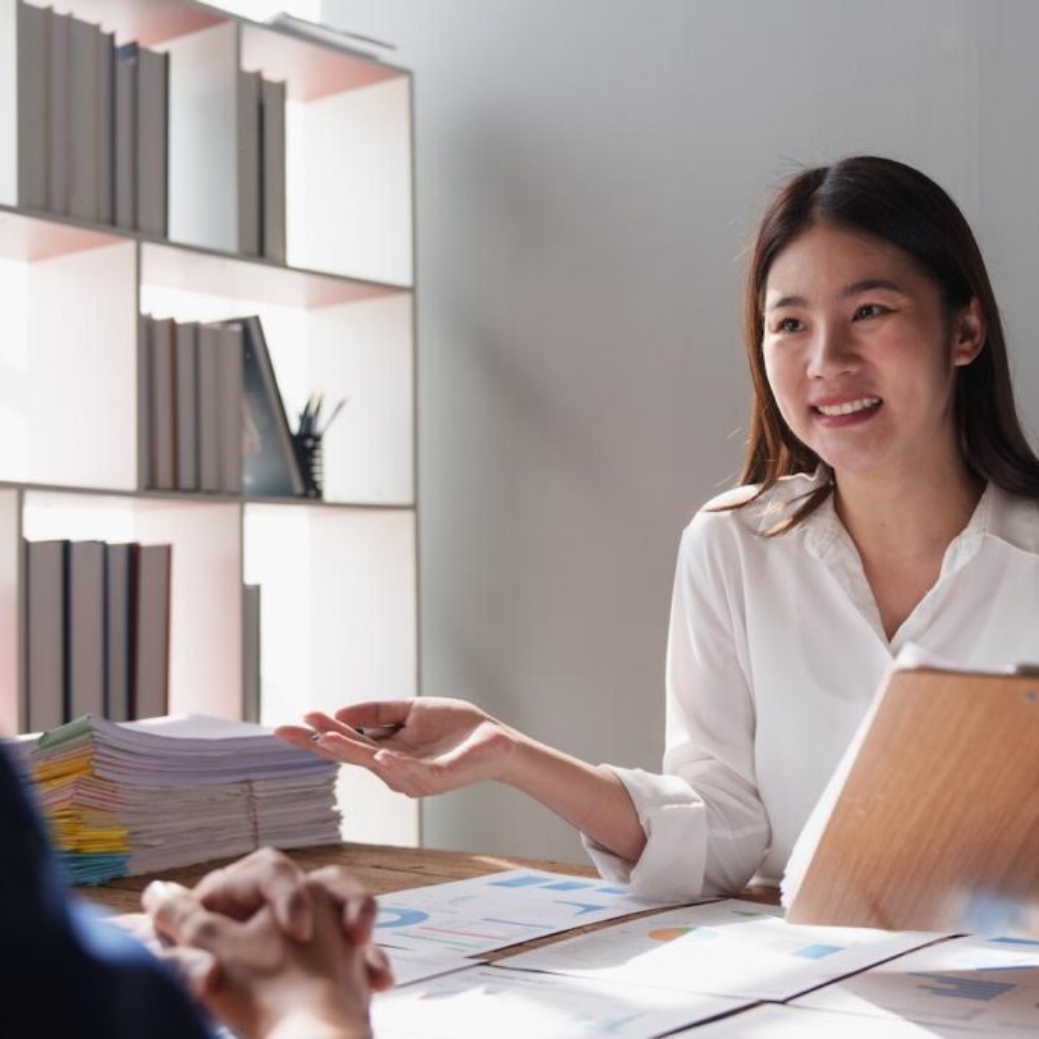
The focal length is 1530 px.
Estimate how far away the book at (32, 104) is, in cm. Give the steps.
Opposite edges: (32, 5), (32, 210)
True size ≈ 35.9 cm
Size in pixels = 210 - 5 = 205 px
Distance = focal length × true size / size in pixels = 1530 × 35.9 / 205 = 267.9 cm
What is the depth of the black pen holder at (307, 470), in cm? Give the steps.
Opposite edges: (307, 434), (309, 498)
True size ≈ 13.6 cm
Size in pixels = √((309 - 307)² + (498 - 434)²) = 64 px
Distance = focal length × true size / size in pixels = 1530 × 13.6 / 64 = 325.1 cm
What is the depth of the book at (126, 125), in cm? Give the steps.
Opposite edges: (128, 43), (123, 228)
True size ≈ 34.5 cm
Size in pixels = √((128 - 123)² + (228 - 43)²) = 185 px
Distance = focal length × true size / size in pixels = 1530 × 34.5 / 185 = 285.3 cm
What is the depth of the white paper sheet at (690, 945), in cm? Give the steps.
Opposite edges: (496, 964), (939, 937)
True size ≈ 32.6 cm
Size in pixels = √((939 - 496)² + (964 - 937)²) = 444 px
Distance = focal length × true size / size in pixels = 1530 × 32.6 / 444 = 112.3 cm
